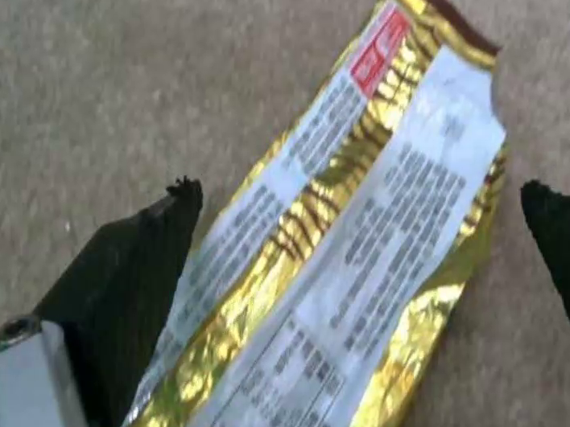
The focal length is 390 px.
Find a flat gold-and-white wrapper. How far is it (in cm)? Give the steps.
Position in the image: (346, 268)
Edge pixels: (221, 211), (446, 322)
Size in the image = √((446 - 221)² + (322 - 211)²) = 251 px
Physical size ≈ 7.9 cm
Depth = focal length × physical size / size in the image = 390 × 7.9 / 251 = 12.3 cm
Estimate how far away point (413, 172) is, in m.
0.143
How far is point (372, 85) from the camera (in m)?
0.158
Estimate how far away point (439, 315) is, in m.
0.127
